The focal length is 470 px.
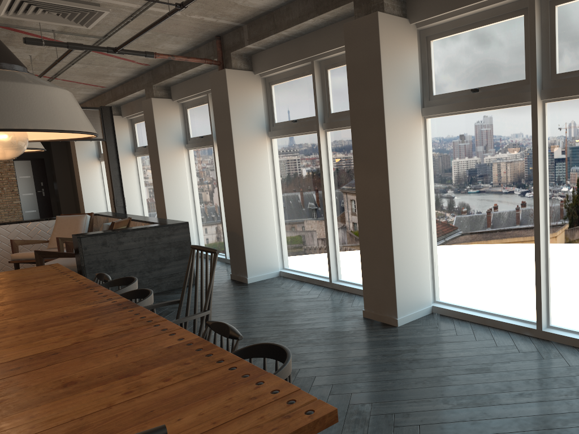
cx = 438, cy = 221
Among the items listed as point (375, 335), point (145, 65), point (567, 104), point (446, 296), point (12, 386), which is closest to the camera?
point (12, 386)

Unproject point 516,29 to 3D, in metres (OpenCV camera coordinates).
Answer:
(0.60, -1.49, 3.64)

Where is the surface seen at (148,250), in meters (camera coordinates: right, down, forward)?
(-3.51, 0.35, 5.70)

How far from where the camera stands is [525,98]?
11.8ft

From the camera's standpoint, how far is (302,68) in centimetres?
554

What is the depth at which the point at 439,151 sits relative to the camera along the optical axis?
431 centimetres

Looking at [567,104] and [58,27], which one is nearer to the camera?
[567,104]

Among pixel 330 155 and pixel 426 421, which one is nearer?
pixel 426 421

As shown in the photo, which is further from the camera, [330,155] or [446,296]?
[330,155]

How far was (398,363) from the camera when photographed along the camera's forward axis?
3.41 meters

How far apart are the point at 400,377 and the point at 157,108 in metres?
6.85

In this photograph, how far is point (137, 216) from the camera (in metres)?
7.14

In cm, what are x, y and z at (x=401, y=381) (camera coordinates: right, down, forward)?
(-24, 106, 314)

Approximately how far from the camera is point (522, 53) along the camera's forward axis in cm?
364

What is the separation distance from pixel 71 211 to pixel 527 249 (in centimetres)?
1498

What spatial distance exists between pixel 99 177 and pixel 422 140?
11.2 m

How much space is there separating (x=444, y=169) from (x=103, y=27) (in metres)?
4.25

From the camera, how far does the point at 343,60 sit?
16.5 ft

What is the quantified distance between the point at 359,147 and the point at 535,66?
1.68 m

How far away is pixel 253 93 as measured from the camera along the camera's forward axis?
5959 millimetres

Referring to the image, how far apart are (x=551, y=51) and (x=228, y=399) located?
10.1 feet

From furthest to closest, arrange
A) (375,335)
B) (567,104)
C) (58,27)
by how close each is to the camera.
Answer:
(58,27)
(375,335)
(567,104)

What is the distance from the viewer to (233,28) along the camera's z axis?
5.53 m
